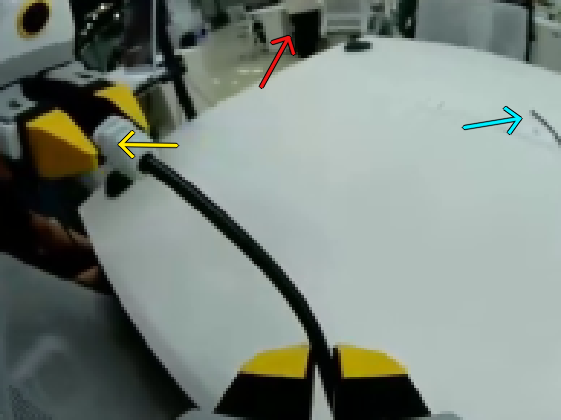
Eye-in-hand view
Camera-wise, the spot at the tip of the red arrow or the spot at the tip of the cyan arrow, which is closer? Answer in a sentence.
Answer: The nearer one is the spot at the tip of the cyan arrow.
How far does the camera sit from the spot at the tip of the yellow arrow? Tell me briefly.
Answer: Around 115 mm.
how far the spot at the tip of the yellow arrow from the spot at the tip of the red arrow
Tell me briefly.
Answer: About 4286 mm, straight-line.
